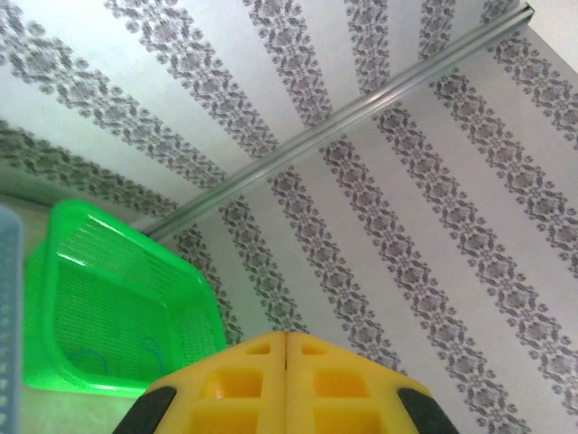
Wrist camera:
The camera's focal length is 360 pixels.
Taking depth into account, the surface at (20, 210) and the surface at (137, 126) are 216mm apart.
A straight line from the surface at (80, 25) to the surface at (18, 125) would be 168mm long.
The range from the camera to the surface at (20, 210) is 530mm.
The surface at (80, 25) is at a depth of 388mm.
